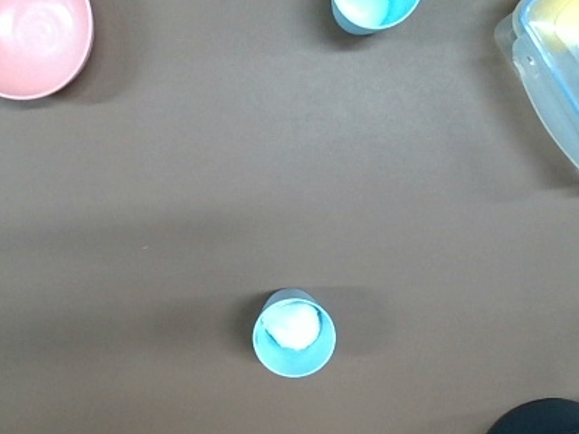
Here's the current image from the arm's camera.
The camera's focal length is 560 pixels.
* **point (472, 93) range from camera:** 57.1 cm.
* **measured distance point (197, 35) to point (345, 300):** 30.5 cm.
* **point (291, 423) depth:** 60.8 cm.
* **depth at point (197, 35):** 55.6 cm.
* **point (12, 313) depth value:** 58.3 cm.
* **point (345, 300) depth (from camera):** 59.3 cm.
* **sensor-to-point (199, 261) distance:** 58.3 cm.
